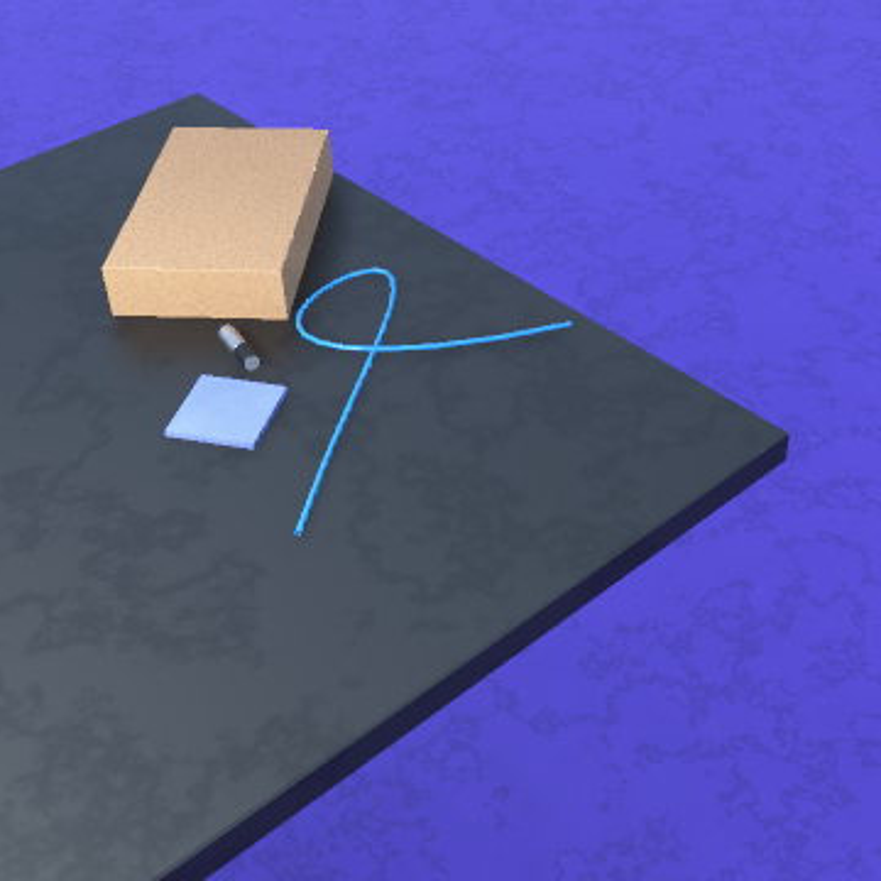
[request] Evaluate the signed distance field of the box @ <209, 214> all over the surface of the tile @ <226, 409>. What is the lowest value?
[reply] 82 millimetres.
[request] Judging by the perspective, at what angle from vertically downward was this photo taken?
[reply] 50°.
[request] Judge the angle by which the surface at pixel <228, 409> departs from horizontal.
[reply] 0°.
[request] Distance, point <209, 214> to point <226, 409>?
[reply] 221 millimetres.
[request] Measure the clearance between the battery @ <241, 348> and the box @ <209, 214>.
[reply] 25 millimetres.
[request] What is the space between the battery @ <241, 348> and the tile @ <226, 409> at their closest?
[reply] 15 millimetres.
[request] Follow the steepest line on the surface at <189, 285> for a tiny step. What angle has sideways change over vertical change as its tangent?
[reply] 0°.
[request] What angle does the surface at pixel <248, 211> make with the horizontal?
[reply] 0°.
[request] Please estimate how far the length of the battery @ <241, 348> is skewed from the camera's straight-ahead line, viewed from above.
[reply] 28°.
